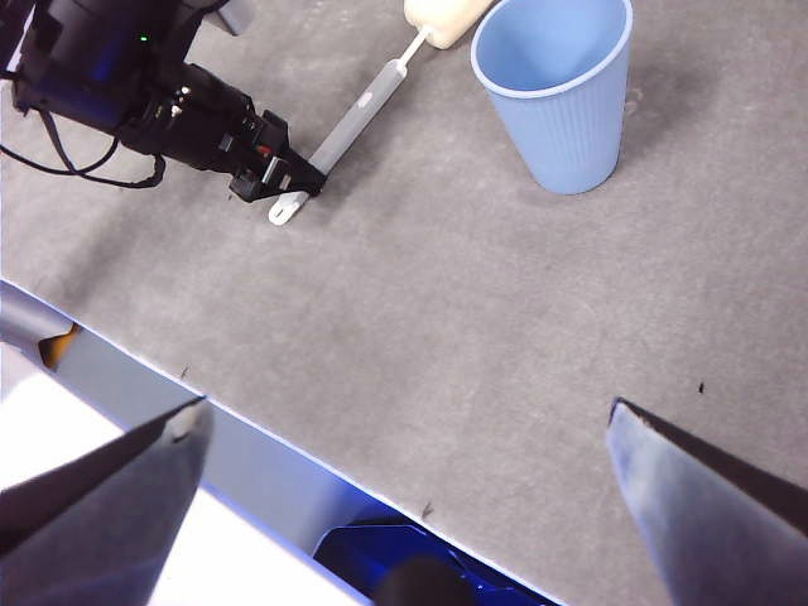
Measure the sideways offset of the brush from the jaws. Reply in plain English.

That's 4.2cm to the left.

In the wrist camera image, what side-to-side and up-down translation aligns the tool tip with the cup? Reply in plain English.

Translate 7.0cm to the right and 6.8cm up.

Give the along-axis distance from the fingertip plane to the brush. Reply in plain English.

Still 36.1cm.

